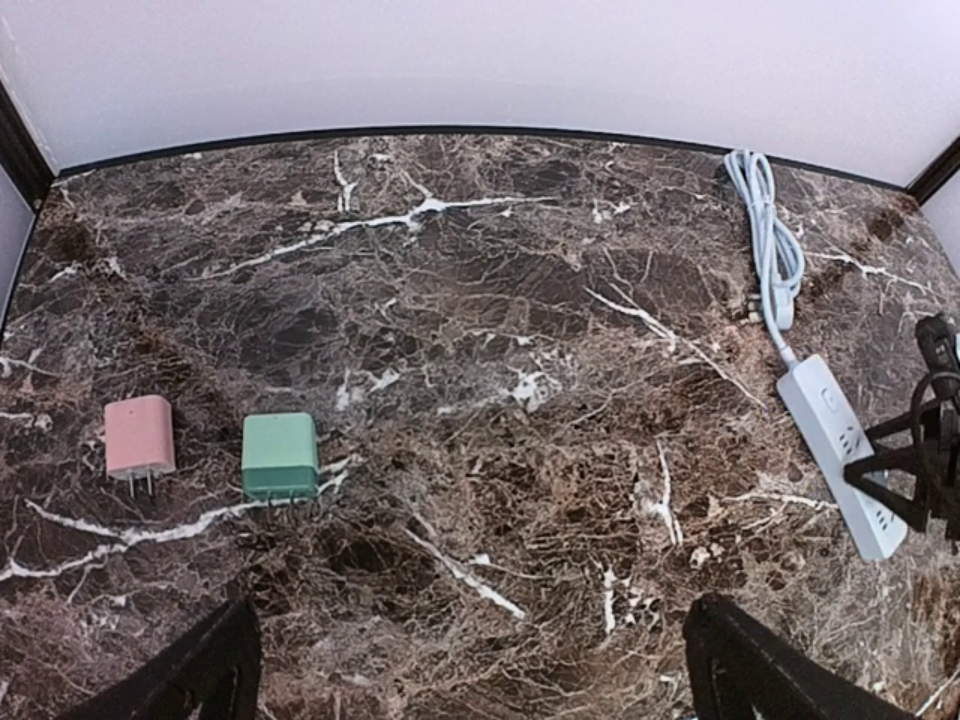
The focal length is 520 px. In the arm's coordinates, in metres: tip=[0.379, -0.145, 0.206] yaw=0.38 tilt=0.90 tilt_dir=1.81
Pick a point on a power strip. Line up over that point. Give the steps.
Power strip: pixel (828, 423)
Spot straight below the gripper: (418, 613)
Offset right in the picture ≈ 0.308 m
Offset up in the picture ≈ 0.110 m
Picture right, in the arm's axes = (cos(yaw), sin(yaw)) = (cos(0.38), sin(0.38)) = (0.929, 0.371)
Picture up, in the arm's axes = (-sin(yaw), cos(yaw)) = (-0.371, 0.929)
Move = offset right · picture right + offset up · picture up = 0.308 · (0.929, 0.371) + 0.110 · (-0.371, 0.929) = (0.245, 0.216) m
New position = tip + move = (0.379, -0.145) + (0.245, 0.216) = (0.624, 0.071) m
Length of the move = √(0.245² + 0.216²) = 0.327 m
Already lined up (within 0.02 m)? 0.327 ≥ 0.02, so no
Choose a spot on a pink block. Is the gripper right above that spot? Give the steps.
Pink block: pixel (138, 420)
Spot straight below the gripper: (418, 613)
Offset right in the picture ≈ -0.170 m
Offset up in the picture ≈ 0.094 m
Picture right, in the arm's axes = (cos(yaw), sin(yaw)) = (cos(0.38), sin(0.38)) = (0.929, 0.371)
Picture up, in the arm's axes = (-sin(yaw), cos(yaw)) = (-0.371, 0.929)
Move = offset right · picture right + offset up · picture up = -0.170 · (0.929, 0.371) + 0.094 · (-0.371, 0.929) = (-0.193, 0.024) m
New position = tip + move = (0.379, -0.145) + (-0.193, 0.024) = (0.186, -0.121) m
Length of the move = √((-0.193)² + 0.024²) = 0.194 m
Lined up (within 0.02 m)? 0.194 ≥ 0.02, so no
